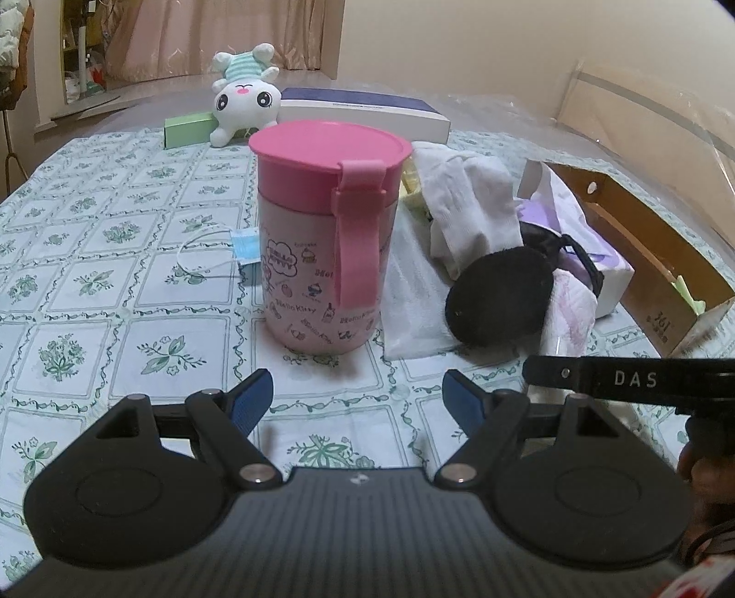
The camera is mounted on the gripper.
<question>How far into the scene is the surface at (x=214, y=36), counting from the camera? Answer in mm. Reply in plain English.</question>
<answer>Looking through the camera, the surface at (x=214, y=36) is about 1462mm away.</answer>
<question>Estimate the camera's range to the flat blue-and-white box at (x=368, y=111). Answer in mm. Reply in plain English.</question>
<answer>The range from the camera to the flat blue-and-white box at (x=368, y=111) is 569mm.</answer>
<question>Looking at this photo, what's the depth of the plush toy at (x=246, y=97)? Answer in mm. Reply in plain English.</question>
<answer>The distance between the lens and the plush toy at (x=246, y=97) is 481mm.</answer>
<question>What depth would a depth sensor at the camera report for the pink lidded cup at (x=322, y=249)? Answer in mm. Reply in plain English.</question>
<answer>The pink lidded cup at (x=322, y=249) sits 176mm from the camera.</answer>
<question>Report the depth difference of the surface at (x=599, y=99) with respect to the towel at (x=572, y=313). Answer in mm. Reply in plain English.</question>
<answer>From the camera, the surface at (x=599, y=99) is more distant than the towel at (x=572, y=313) by 987mm.</answer>
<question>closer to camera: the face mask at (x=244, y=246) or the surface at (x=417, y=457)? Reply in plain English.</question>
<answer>Comparing how far the face mask at (x=244, y=246) and the surface at (x=417, y=457) are from the camera, the nearer is the surface at (x=417, y=457).</answer>
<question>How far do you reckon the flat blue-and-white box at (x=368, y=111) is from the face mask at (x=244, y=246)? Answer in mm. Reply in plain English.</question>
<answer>A string stretched from the flat blue-and-white box at (x=368, y=111) to the face mask at (x=244, y=246) would measure 412mm.</answer>
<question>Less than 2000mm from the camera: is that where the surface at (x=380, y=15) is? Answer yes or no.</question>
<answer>yes</answer>
